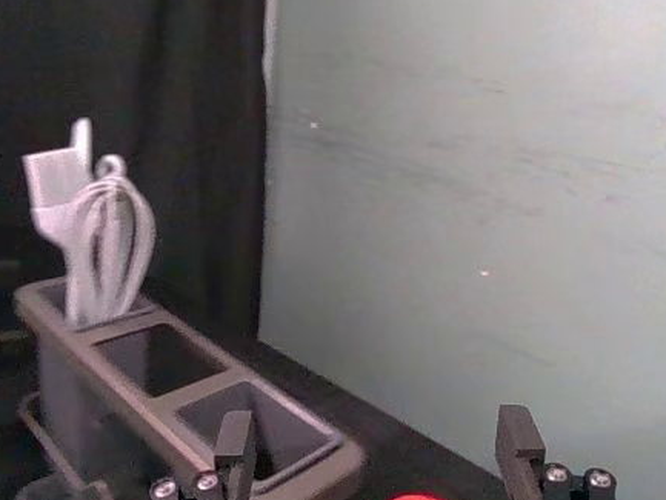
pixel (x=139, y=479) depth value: 0.41 metres.
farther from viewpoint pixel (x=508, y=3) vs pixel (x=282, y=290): Pixel (x=282, y=290).
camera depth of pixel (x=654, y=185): 0.64 metres.
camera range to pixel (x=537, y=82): 0.70 metres.
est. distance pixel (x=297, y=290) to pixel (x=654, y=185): 0.58 metres.
